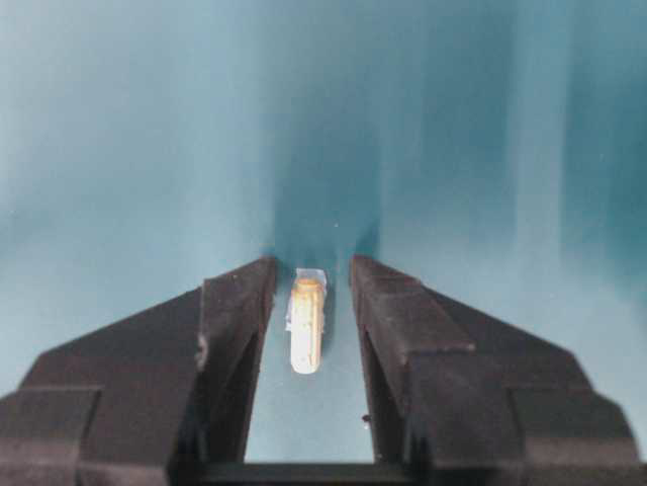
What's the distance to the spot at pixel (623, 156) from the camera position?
166 mm

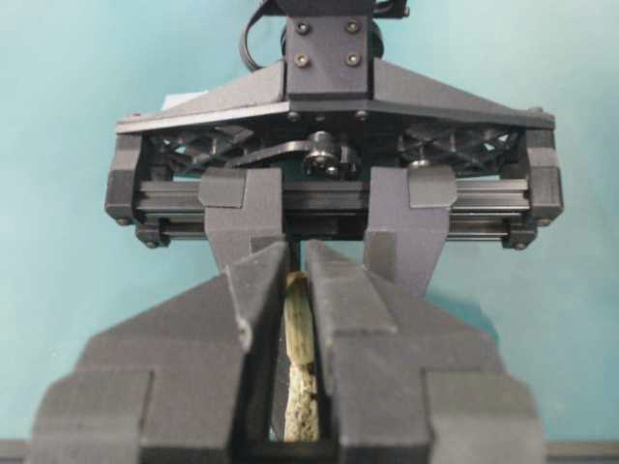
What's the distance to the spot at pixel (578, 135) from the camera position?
328 mm

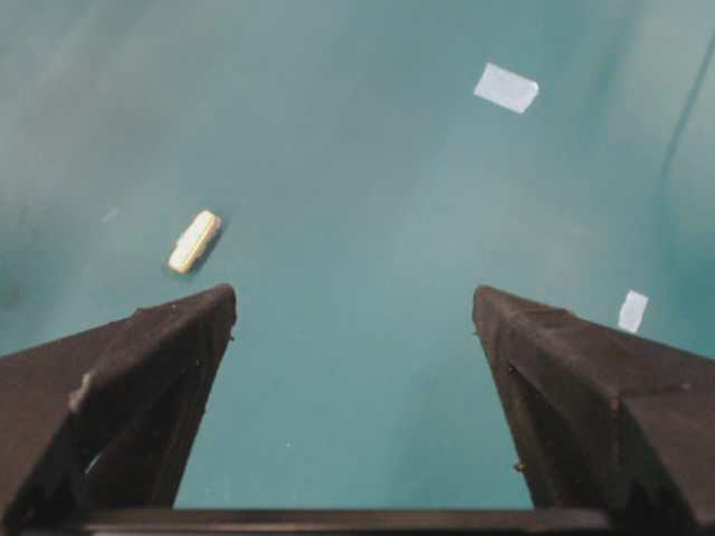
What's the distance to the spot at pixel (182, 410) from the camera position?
128 mm

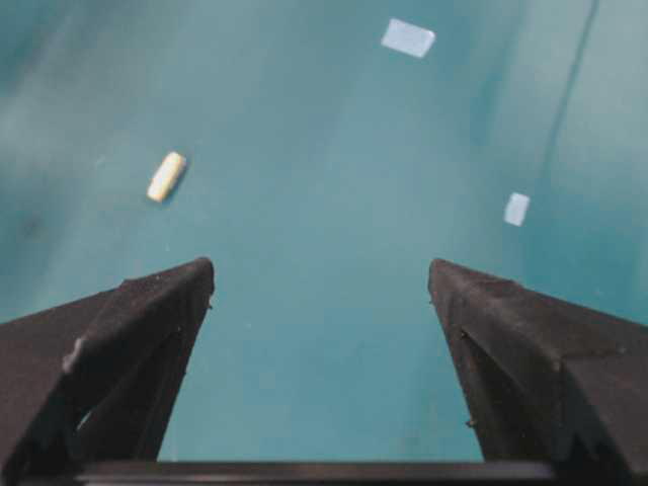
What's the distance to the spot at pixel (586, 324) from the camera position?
97 mm

